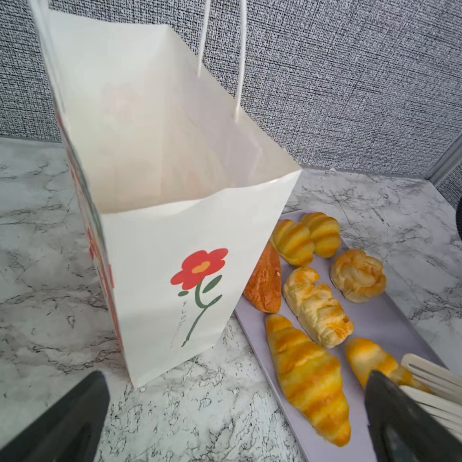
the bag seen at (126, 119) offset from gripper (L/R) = left 11 cm
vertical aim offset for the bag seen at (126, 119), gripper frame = up 7 cm
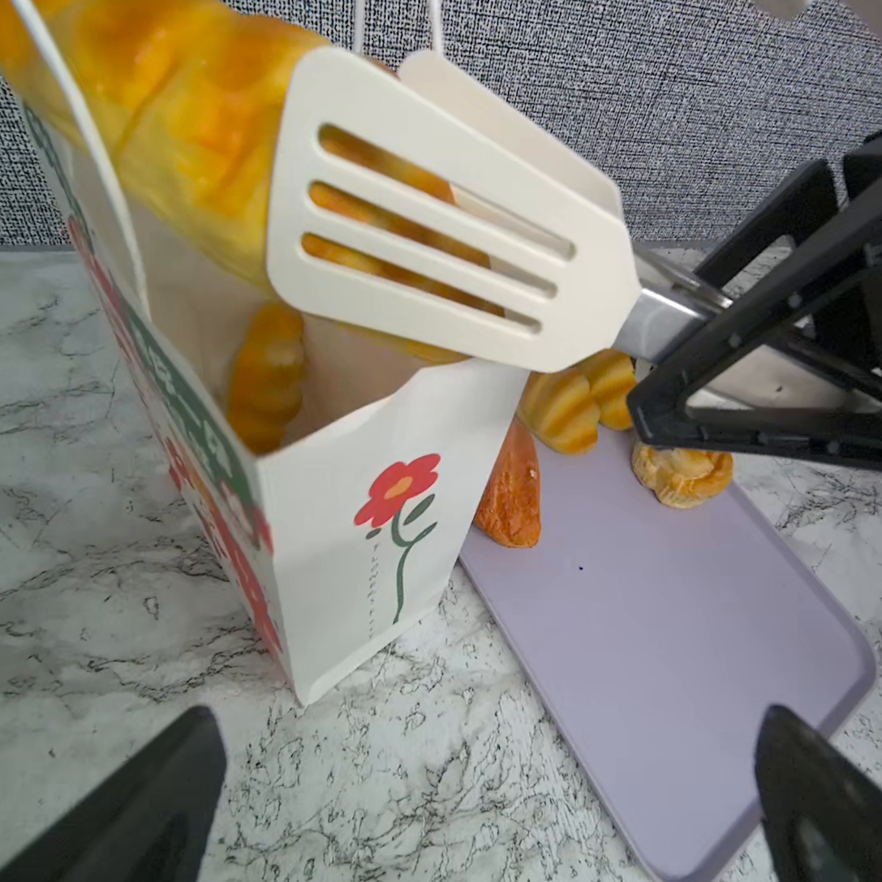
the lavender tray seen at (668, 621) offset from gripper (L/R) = right 15 cm
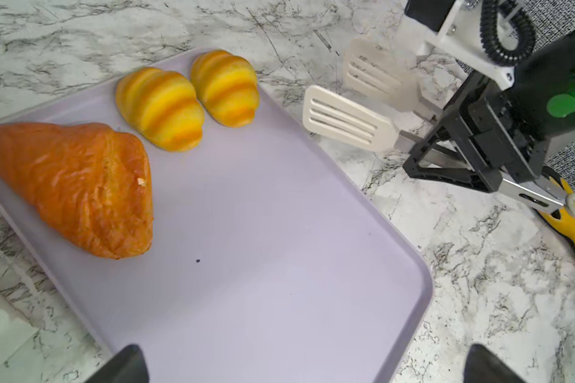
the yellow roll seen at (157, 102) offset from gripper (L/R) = left 13 cm
